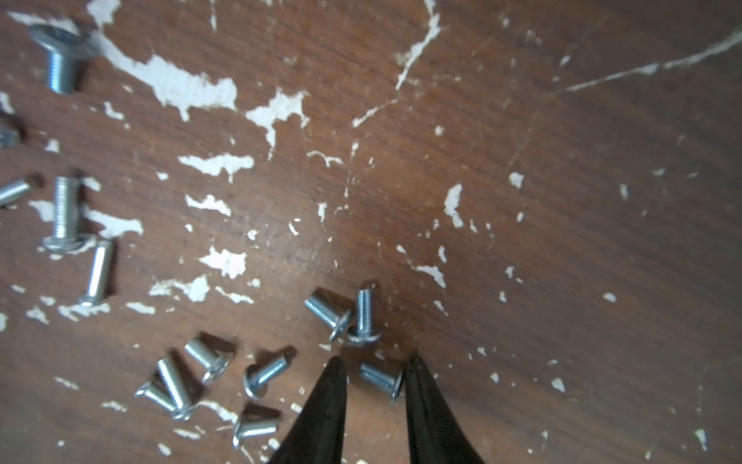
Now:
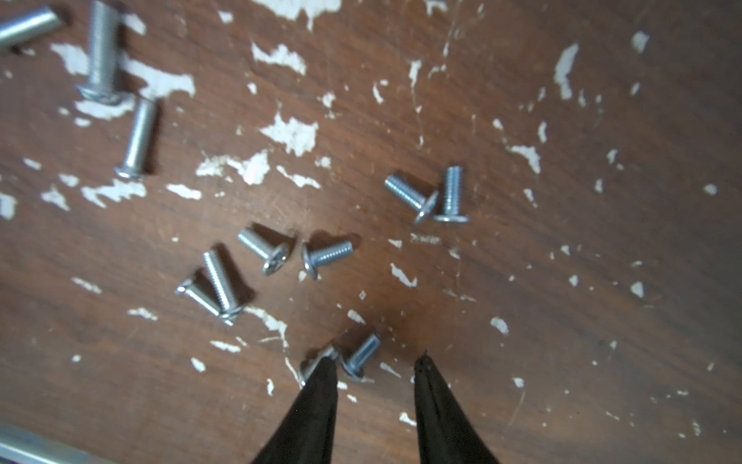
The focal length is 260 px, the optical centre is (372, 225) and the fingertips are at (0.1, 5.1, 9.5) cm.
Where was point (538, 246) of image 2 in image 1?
[456, 348]
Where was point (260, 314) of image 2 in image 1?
[214, 407]
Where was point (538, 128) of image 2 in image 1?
[437, 251]
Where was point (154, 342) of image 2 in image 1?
[125, 430]
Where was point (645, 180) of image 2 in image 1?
[545, 291]
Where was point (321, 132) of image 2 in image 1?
[249, 260]
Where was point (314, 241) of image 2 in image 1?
[253, 348]
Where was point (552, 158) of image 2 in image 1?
[454, 275]
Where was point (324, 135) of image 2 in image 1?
[252, 262]
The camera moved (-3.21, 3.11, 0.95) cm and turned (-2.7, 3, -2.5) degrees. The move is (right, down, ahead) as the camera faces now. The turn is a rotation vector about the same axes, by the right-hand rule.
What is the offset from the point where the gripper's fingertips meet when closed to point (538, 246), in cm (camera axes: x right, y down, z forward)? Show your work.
Match in image 1: (456, 348)
Lens distortion: small
With the camera's turn undone = (456, 348) rotated by (2.7, -3, 2.5) degrees = (435, 335)
Parallax in x = 435 - 538 = -103 px
Pixels from centre = 435 - 372 = 63 px
Depth = (focal length × move right - pixels from centre × move ahead) / parallax = (260 × (-3.21) - 63 × 0.95) / (-103) = (-834.6 - 59.85) / (-103) = -894.45 / (-103) = 8.7 cm
Right of the camera = (x - centre x) × depth / focal length = (538 - 372) × 8.7 / 260 = 5.6 cm
Down from the camera = (y - centre y) × depth / focal length = (246 - 225) × 8.7 / 260 = 0.7 cm
Offset = (right, down, depth) - fingertips = (5.6, 0.7, 8.7) - (0.1, 5.1, 9.5) = (5.5, -4.4, -0.8) cm
Would the fingertips close on that exact spot? no
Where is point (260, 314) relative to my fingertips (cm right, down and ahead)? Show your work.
Match in image 1: (214, 407)
Lens distortion: small, but non-square pixels can throw off triangulation
Estimated depth ≈ 9.8 cm
Right of the camera ≈ -4.3 cm
Down from the camera ≈ 3.2 cm
Offset = (right, down, depth) - fingertips = (-4.3, 3.2, 9.8) - (0.1, 5.1, 9.5) = (-4.4, -1.9, 0.3) cm
Would the fingertips close on that exact spot? maybe
